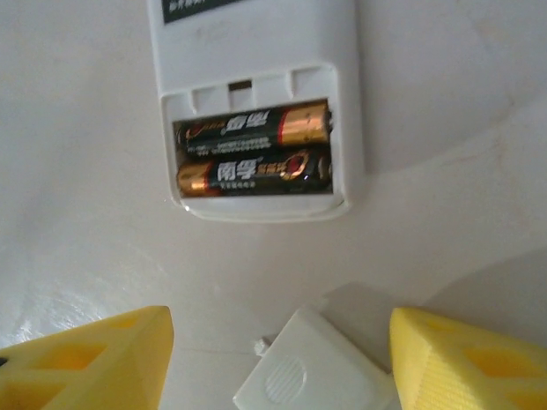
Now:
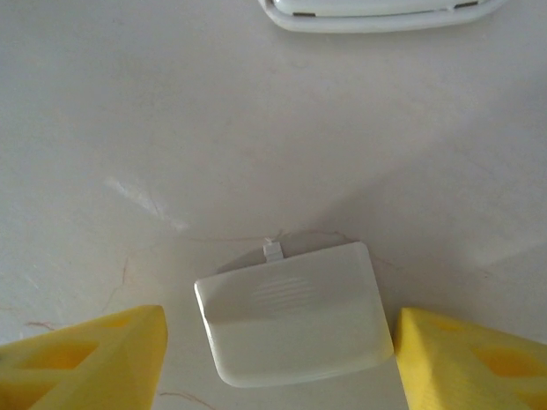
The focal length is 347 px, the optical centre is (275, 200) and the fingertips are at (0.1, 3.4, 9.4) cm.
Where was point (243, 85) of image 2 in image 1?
[189, 242]
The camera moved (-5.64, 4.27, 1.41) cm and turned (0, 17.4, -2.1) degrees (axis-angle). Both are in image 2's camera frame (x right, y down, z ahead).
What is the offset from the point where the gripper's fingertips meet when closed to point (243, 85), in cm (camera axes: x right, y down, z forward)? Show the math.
In image 1: (189, 242)
Lens distortion: small
With the camera's turn undone = (189, 242) rotated by (0, -17.4, 2.1) degrees = (62, 242)
Disparity in x = 62 - 243 = -181 px
Pixels from centre = 62 - 275 = -213 px
Depth = (focal length * move right - pixels from centre * move ahead) / disparity = (347 * (-5.64) - (-213) * 1.41) / (-181) = (-1957.08 - (-300.33)) / (-181) = -1656.75 / (-181) = 9.2 cm
Right of the camera = (x - centre x) * depth / focal length = (243 - 275) * 9.2 / 347 = -0.8 cm
Down from the camera = (y - centre y) * depth / focal length = (85 - 200) * 9.2 / 347 = -3.0 cm
Offset = (right, down, depth) - fingertips = (-0.8, -3.0, 9.2) - (0.1, 3.4, 9.4) = (-0.9, -6.4, -0.2) cm
Between the fingers? no
